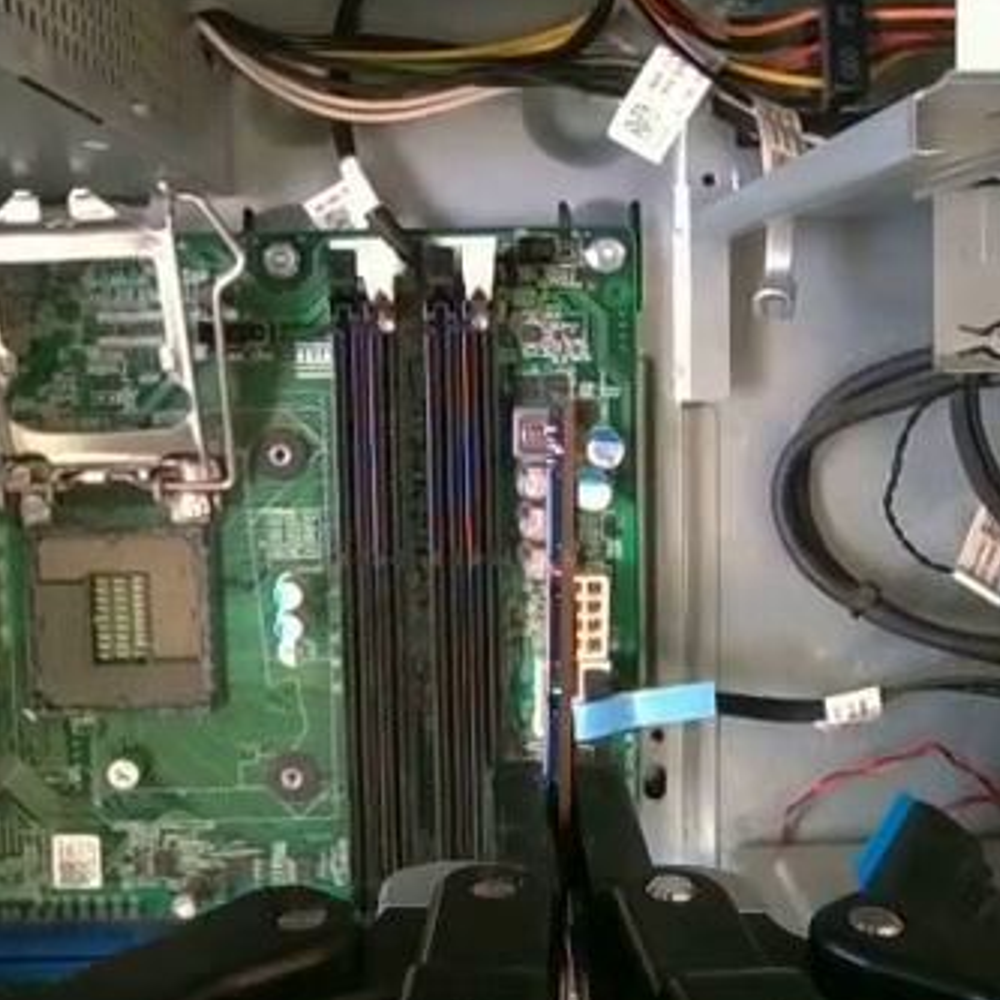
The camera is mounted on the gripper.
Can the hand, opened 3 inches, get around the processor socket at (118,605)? yes
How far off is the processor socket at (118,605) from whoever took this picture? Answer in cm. 26.8
